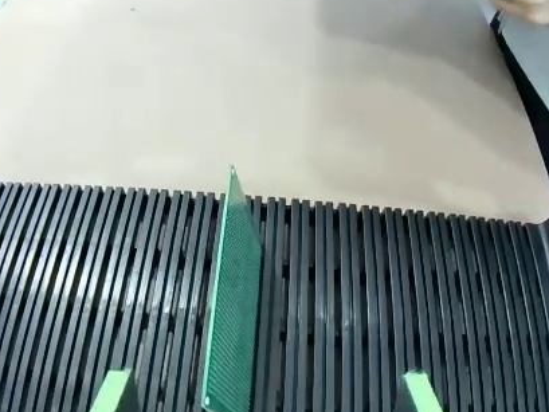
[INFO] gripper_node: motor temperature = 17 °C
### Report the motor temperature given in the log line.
The motor temperature is 17 °C.

### Estimate, in the real 3D scene, the distance from the surface at (447,203) to the rack at (30,303). Answer in inches. Digits only.
12.0

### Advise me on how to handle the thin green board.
Grip it gently by its edges and lift it straight along the slot so it doesn't bend or scrape.

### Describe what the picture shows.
A thin green board stands upright in a black slotted rack on a pale surface, with two bright green gripper tips at the bottom edge.

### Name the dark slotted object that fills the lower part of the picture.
It is a black rack with a row of narrow parallel slots.

